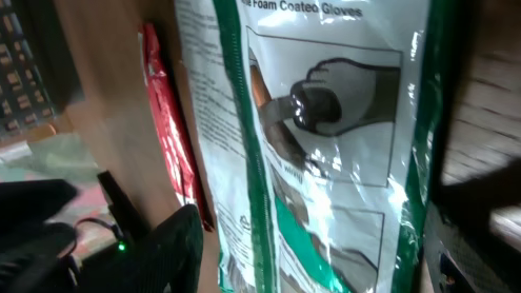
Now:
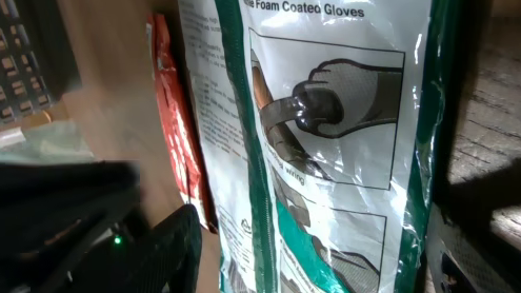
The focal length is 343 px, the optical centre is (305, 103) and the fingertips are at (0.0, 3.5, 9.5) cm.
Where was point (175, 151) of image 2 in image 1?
[169, 152]
